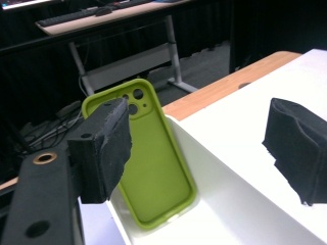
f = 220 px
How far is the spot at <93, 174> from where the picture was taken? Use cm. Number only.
7.9
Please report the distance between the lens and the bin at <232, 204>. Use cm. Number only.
19.4
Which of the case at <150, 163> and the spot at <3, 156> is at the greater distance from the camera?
spot at <3, 156>
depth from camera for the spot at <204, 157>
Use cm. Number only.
20.7
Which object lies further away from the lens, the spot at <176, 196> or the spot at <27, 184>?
spot at <176, 196>
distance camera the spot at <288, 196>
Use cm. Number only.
24.3
